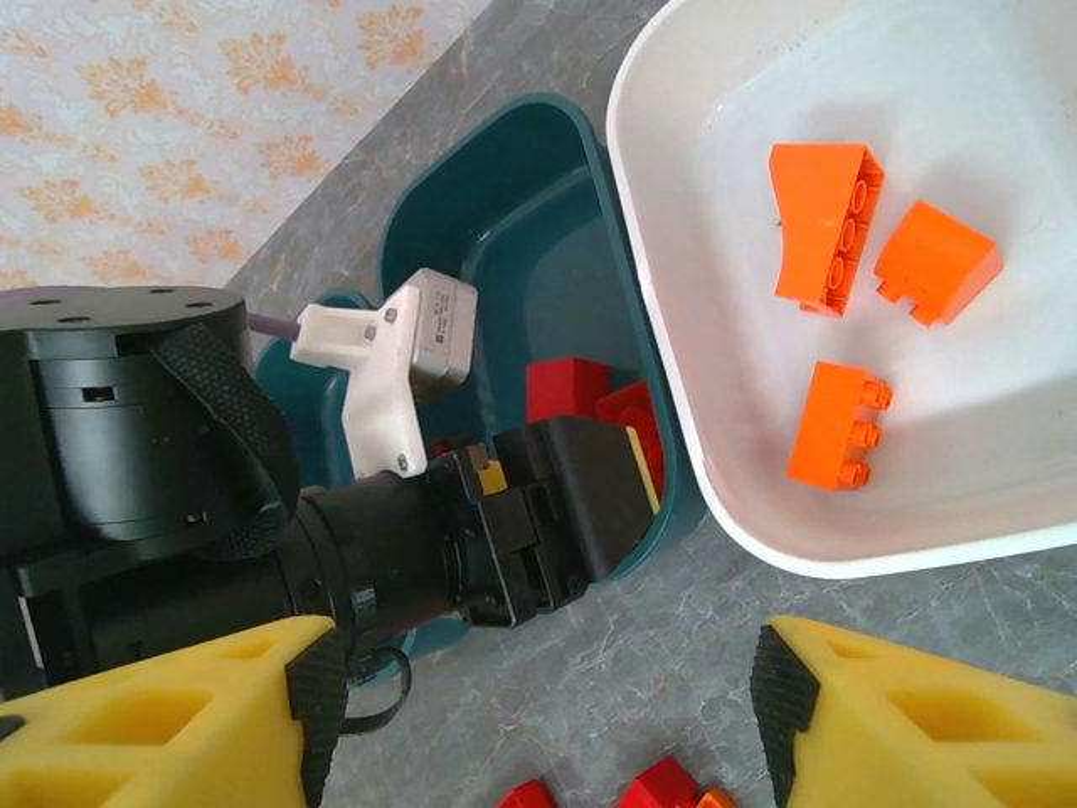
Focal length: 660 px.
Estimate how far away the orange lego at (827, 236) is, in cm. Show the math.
Real size ~ 6.8 cm
Endpoints: (827, 143), (827, 313)
Size in the image = 313 - 143 = 170 px
Depth = focal length * real size / size in the image = 660 * 6.8 / 170 = 26.4 cm
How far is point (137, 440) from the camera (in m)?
0.15
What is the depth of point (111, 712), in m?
0.07
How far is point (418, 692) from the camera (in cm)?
43.3
